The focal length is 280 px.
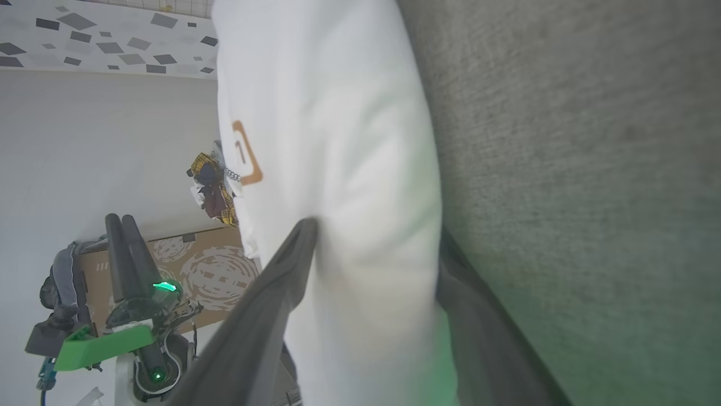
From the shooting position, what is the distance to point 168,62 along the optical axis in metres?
1.33

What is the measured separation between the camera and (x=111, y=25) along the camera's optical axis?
99.4 cm

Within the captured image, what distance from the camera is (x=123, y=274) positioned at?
257mm

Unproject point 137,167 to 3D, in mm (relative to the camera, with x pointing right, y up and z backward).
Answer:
(-1154, 184, -1408)

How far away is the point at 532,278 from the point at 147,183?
5.855 feet

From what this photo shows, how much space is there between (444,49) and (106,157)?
5.923 ft

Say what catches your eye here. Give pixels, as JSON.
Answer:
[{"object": "garment", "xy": [338, 113]}]

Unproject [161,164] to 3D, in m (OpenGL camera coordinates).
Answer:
(-1.063, 0.202, -1.464)

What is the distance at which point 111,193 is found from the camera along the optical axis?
134.3cm

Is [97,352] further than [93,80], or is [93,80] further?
[93,80]

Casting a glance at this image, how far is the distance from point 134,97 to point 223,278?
108.0 centimetres

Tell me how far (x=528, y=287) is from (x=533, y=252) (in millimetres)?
12

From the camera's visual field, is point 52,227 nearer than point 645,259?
No

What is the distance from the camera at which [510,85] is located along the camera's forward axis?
76 mm

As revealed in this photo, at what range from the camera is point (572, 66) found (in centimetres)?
6.3

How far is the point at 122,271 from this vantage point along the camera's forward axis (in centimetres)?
25.7

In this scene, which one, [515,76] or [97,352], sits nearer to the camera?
[515,76]

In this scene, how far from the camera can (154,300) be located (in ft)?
0.88
